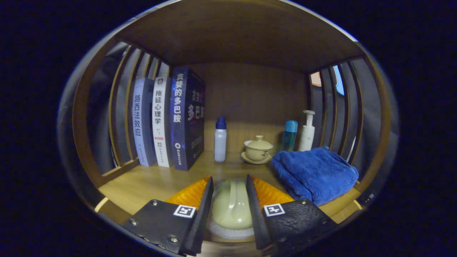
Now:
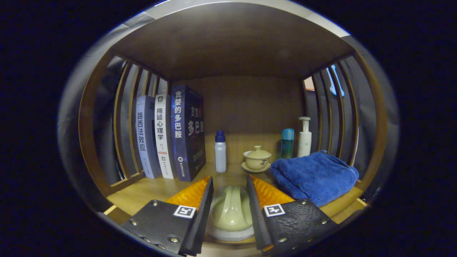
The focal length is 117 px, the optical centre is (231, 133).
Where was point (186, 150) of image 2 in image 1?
[185, 136]
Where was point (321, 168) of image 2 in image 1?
[323, 165]
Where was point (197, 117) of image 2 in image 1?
[198, 102]
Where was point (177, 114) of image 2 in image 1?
[177, 97]
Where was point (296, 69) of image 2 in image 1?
[303, 63]
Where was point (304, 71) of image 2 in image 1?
[311, 66]
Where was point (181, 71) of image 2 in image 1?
[184, 54]
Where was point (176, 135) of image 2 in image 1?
[174, 119]
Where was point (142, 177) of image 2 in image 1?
[137, 164]
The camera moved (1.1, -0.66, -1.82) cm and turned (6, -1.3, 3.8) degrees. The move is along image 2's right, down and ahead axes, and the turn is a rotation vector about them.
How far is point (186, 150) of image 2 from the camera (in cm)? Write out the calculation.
Same point in image 1: (185, 136)
Lens distortion: small
With the camera's turn undone = (185, 136) rotated by (-6, 1.3, -3.8) degrees = (188, 151)
Parallax in x = 188 − 186 = 2 px, too small to triangulate
Depth by eye ≈ 25.9 cm
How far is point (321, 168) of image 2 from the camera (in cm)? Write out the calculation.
Same point in image 1: (323, 165)
Lens distortion: too large to triangulate
Depth by eye ≈ 19.4 cm
